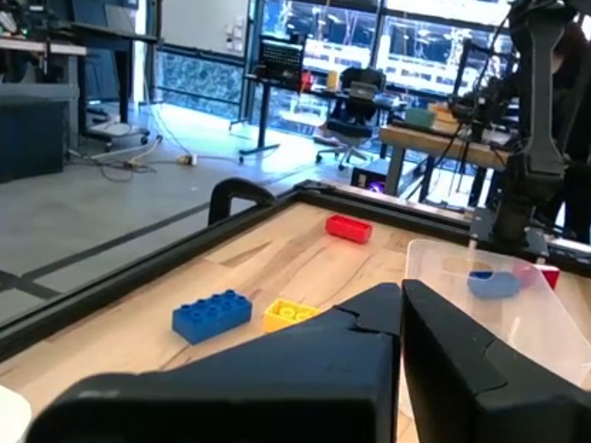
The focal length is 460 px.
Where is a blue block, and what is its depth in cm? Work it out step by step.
Location: (204, 318)
Edges: (176, 330), (247, 300)
Size in the image = √((247 - 176)² + (330 - 300)²) = 77 px
Physical size ≈ 6.7 cm
Distance = focal length · physical size / size in the image = 460 · 6.7 / 77 = 40.0 cm
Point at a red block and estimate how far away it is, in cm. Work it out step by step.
Location: (343, 225)
Edges: (326, 222), (370, 235)
Size in the image = √((370 - 326)² + (235 - 222)²) = 46 px
Physical size ≈ 7.1 cm
Distance = focal length · physical size / size in the image = 460 · 7.1 / 46 = 71.0 cm
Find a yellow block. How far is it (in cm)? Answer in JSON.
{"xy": [281, 309], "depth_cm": 43.8}
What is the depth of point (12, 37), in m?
2.903
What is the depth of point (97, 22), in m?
3.911
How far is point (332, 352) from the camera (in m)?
0.063
